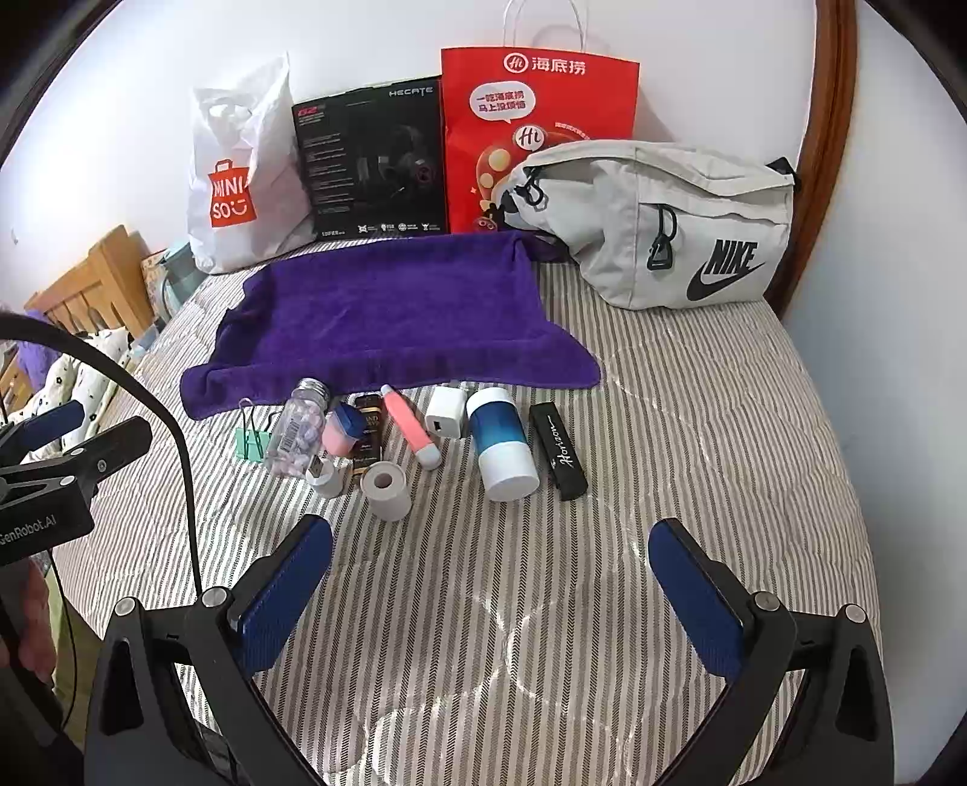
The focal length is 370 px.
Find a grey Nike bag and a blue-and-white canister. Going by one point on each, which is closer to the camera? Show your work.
Grey Nike bag: at (659, 225), depth ≈ 29.8 cm
Blue-and-white canister: at (508, 470), depth ≈ 22.7 cm
Compare the depths: 22.7 < 29.8
Answer: blue-and-white canister
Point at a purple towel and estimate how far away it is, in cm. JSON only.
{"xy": [451, 306], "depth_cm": 37.5}
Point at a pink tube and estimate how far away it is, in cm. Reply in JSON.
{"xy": [428, 454], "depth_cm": 26.0}
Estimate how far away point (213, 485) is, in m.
0.25
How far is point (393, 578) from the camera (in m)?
0.21
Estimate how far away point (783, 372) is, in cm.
32.7
